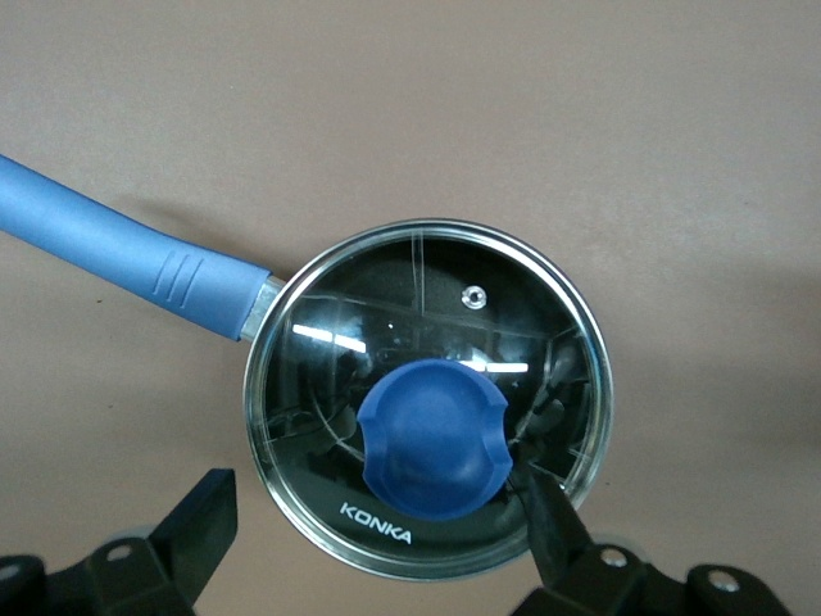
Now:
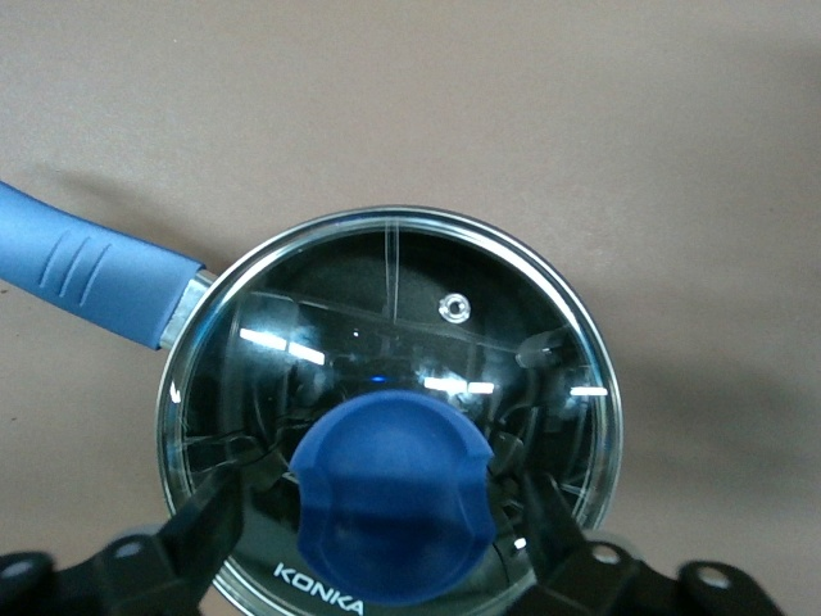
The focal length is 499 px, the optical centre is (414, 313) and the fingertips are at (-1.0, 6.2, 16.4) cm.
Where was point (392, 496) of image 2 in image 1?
[432, 436]
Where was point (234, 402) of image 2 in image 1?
[292, 385]
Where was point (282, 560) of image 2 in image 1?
[346, 500]
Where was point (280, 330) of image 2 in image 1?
[328, 324]
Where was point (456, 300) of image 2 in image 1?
[474, 291]
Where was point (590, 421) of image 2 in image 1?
[589, 391]
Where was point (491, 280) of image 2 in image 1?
[503, 274]
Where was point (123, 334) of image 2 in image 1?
[213, 329]
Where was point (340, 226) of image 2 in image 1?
[381, 237]
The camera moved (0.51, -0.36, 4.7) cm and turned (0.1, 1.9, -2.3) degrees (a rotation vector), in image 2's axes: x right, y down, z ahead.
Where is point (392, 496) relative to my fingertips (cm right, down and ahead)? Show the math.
Same point in image 1: (432, 436)
Lens distortion: small
With the camera's turn undone = (432, 436) rotated by (-0.1, -1.9, 2.3) degrees = (410, 437)
Parallax in y = 437 - 496 = -59 px
Pixels from centre = 437 - 313 = 124 px
Depth = (focal length * move down - pixels from centre * move ahead) / parallax = (499 * (-0.36) - 124 * 4.7) / (-59) = (-179.64 - 582.8) / (-59) = -762.44 / (-59) = 12.9 cm
Right of the camera = (x - centre x) * depth / focal length = (392 - 414) * 12.9 / 499 = -0.6 cm
Down from the camera = (y - centre y) * depth / focal length = (496 - 313) * 12.9 / 499 = 4.7 cm
Offset = (right, down, depth) - fingertips = (-0.6, 4.7, 12.9) - (-1.0, 6.2, 16.4) = (0.4, -1.5, -3.5) cm
Between the fingers? maybe
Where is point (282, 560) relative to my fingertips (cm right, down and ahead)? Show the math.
Same point in image 1: (346, 500)
Lens distortion: small
With the camera's turn undone = (346, 500) rotated by (-0.1, -1.9, 2.3) degrees = (321, 499)
Parallax in y = 499 - 560 = -61 px
Pixels from centre = 499 - 313 = 186 px
Depth = (focal length * move down - pixels from centre * move ahead) / parallax = (499 * (-0.36) - 186 * 4.7) / (-61) = (-179.64 - 874.2) / (-61) = -1053.84 / (-61) = 17.3 cm
Right of the camera = (x - centre x) * depth / focal length = (282 - 414) * 17.3 / 499 = -4.6 cm
Down from the camera = (y - centre y) * depth / focal length = (560 - 313) * 17.3 / 499 = 8.6 cm
Offset = (right, down, depth) - fingertips = (-4.6, 8.6, 17.3) - (-1.0, 6.2, 16.4) = (-3.6, 2.4, 0.9) cm
Between the fingers? no
